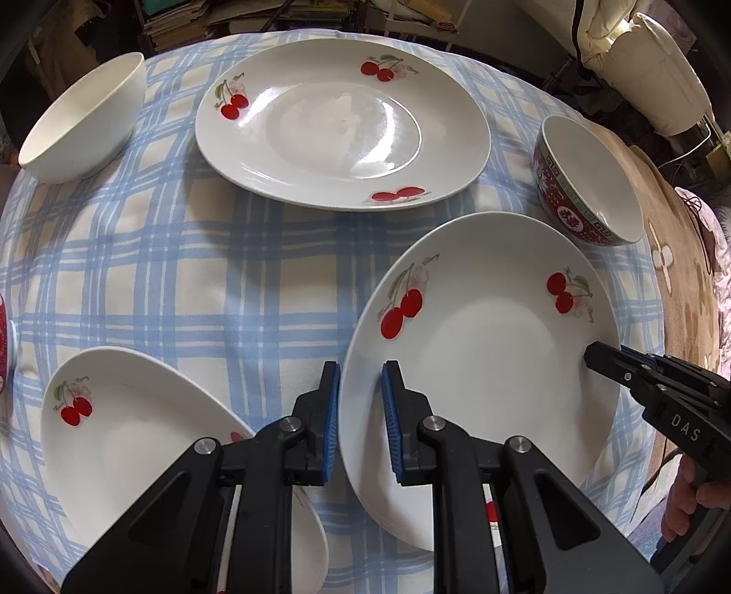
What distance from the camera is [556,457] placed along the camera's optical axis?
0.131 m

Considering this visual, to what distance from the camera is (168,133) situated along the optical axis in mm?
143

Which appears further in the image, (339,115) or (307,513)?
(339,115)

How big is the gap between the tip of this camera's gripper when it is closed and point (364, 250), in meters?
0.061

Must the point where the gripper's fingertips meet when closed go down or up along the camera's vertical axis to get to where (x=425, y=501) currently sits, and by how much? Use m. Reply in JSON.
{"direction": "down", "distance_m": 0.067}

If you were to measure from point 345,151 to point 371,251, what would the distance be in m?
0.071

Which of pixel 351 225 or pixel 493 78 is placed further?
pixel 493 78

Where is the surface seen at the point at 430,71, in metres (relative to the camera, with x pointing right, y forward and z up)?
(0.054, 0.167, 0.181)

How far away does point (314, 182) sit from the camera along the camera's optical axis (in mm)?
149

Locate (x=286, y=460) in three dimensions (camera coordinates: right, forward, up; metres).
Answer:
(-0.021, 0.066, -0.045)

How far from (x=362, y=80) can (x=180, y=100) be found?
0.154 m

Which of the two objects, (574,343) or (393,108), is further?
(393,108)

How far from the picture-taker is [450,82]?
0.163m

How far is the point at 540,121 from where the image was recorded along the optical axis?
0.210 metres

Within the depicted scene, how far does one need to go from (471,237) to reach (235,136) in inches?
6.06

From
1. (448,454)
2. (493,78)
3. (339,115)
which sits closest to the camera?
(448,454)

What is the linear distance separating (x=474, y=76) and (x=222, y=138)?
0.252 m

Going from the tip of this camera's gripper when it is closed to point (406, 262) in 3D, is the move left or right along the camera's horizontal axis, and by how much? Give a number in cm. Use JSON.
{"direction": "right", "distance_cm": 1.9}

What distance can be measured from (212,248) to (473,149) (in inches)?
6.42

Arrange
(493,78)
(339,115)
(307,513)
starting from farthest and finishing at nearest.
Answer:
1. (493,78)
2. (339,115)
3. (307,513)

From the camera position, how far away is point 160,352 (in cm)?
11.7

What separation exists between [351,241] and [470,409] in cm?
11.1

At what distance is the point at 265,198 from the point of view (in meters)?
0.144

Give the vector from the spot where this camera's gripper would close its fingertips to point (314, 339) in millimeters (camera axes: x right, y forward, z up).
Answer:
(-22, 1, 15)

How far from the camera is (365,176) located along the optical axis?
0.511 ft

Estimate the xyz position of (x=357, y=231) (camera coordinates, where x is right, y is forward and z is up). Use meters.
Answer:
(-0.002, 0.146, 0.035)

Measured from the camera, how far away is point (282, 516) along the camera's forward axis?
46 millimetres
